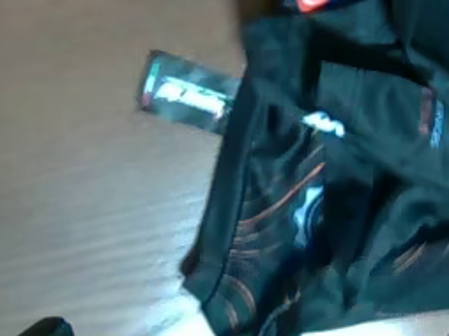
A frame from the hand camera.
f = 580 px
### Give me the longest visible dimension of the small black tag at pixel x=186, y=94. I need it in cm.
4.6cm

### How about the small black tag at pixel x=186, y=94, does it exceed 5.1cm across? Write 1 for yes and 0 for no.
0

